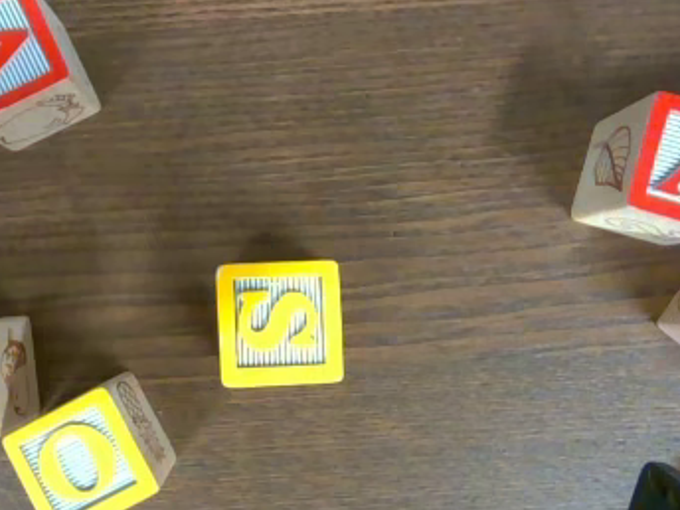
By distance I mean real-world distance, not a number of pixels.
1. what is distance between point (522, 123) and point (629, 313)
6.5 cm.
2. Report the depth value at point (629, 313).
20.2 cm.
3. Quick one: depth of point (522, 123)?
20.2 cm.
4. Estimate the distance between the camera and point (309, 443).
19.0 cm.
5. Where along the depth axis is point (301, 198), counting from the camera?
19.5 cm.
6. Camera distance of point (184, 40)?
19.4 cm.
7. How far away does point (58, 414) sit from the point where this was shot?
15.4 cm.
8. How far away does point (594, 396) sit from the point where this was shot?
19.9 cm.
